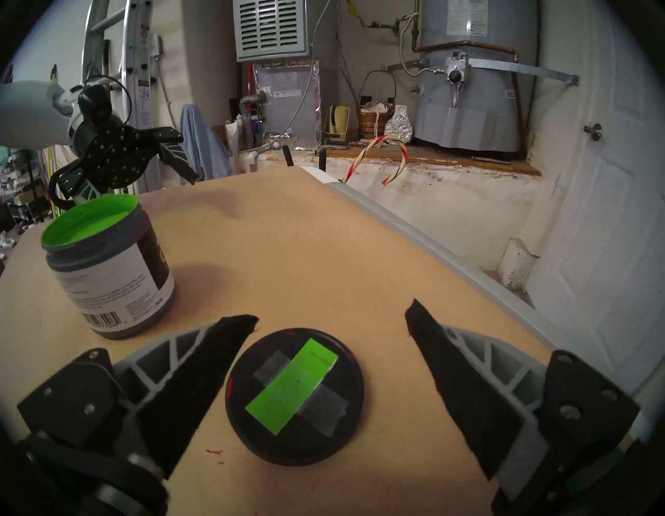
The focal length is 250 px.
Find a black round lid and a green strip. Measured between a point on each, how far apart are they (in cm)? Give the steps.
Black round lid: pixel (326, 420), depth ≈ 11.2 cm
Green strip: pixel (285, 395), depth ≈ 12.1 cm
Offset in the image plane ≈ 2.2 cm
Depth offset = 12.1 − 11.2 = 0.9 cm
Straight-line distance = √(offset in the image plane² + depth offset²) = √(2.2² + 0.9²) = 2.4 cm
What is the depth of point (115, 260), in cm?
13.0
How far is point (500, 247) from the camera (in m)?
1.31
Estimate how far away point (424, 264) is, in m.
0.22
